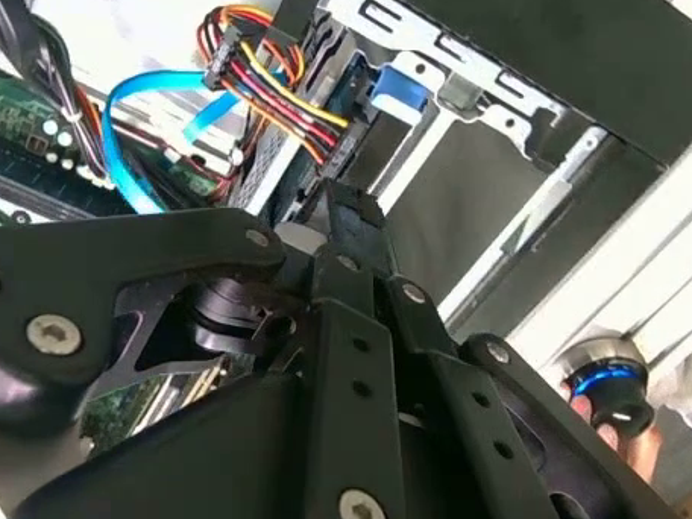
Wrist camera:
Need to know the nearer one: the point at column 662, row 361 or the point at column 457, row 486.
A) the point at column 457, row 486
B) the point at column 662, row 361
A) the point at column 457, row 486
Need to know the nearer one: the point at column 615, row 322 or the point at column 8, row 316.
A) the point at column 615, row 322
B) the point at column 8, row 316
B) the point at column 8, row 316
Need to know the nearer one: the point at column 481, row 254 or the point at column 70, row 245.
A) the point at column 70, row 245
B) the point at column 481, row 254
A) the point at column 70, row 245
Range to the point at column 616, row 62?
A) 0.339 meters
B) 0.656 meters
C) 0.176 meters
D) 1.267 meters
C) 0.176 meters
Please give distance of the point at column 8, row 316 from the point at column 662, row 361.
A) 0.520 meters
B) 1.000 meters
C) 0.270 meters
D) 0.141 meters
A) 0.520 meters
